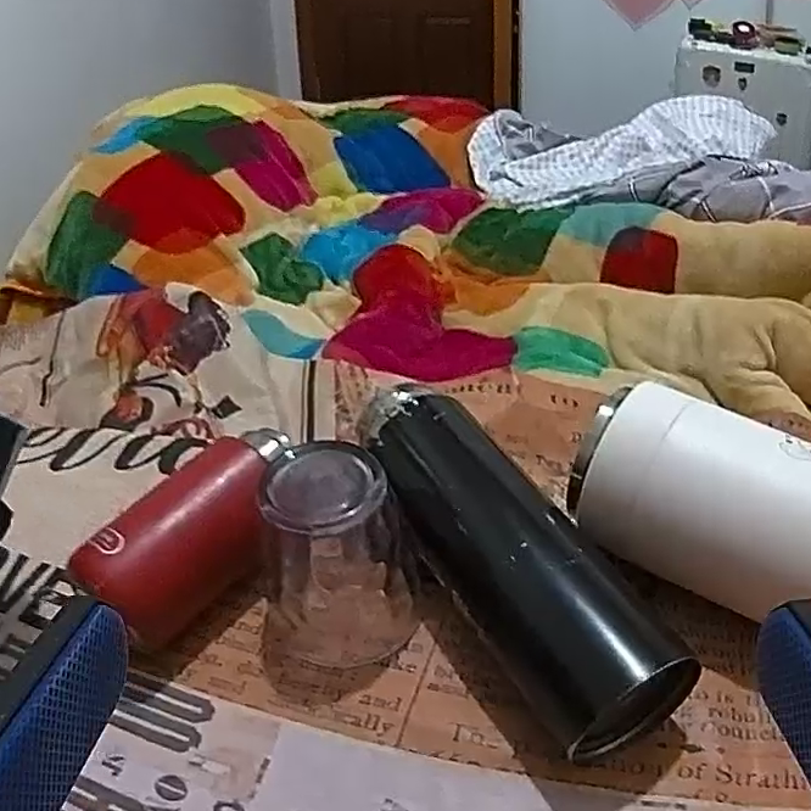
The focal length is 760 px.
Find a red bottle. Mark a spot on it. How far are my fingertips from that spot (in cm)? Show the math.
Where the fingertips would meet: at (440, 605), depth ≈ 12.9 cm
Red bottle: at (184, 540), depth ≈ 31.9 cm
Forward = object depth − fingertip depth = 31.9 − 12.9 = 19.0 cm
Right of the fingertips ≈ -11.2 cm
Down from the fingertips ≈ 2.7 cm
Straight-line distance = √(forward² + right² + down²) = √(19.0² + (-11.2)² + 2.7²) = 22.2 cm
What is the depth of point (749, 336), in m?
0.618
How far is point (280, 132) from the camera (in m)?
0.978
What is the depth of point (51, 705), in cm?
8.5
